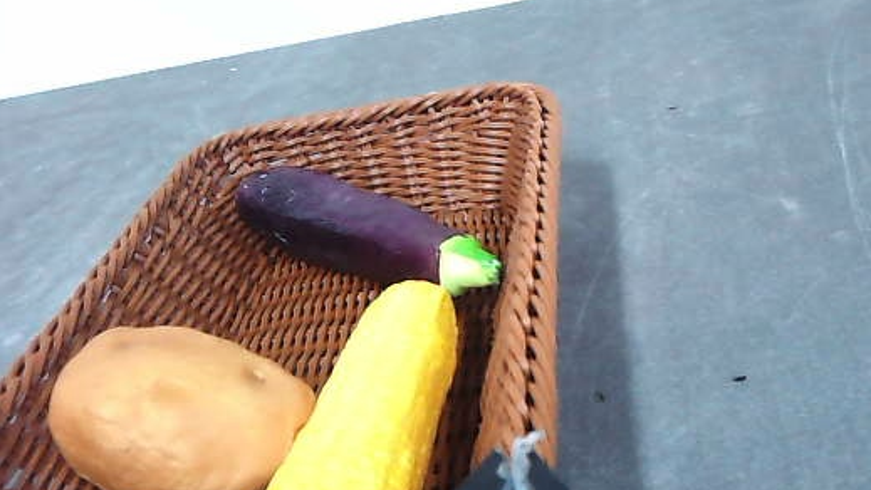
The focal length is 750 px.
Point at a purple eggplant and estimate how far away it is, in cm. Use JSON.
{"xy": [338, 225], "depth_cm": 33.9}
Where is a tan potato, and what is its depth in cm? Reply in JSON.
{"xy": [175, 418], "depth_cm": 22.8}
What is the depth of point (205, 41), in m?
0.73
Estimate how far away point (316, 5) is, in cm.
71.1
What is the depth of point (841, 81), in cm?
44.8
